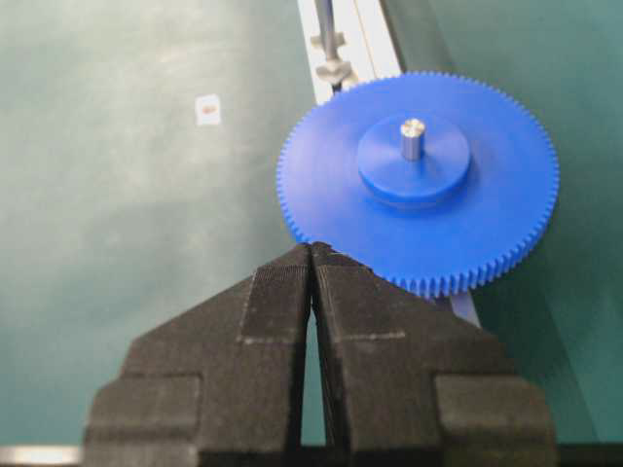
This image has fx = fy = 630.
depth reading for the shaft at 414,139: 0.298 m
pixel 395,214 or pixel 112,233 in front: pixel 395,214
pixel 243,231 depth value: 0.387 m
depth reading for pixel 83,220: 0.410 m
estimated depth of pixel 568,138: 0.389 m
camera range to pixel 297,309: 0.112 m
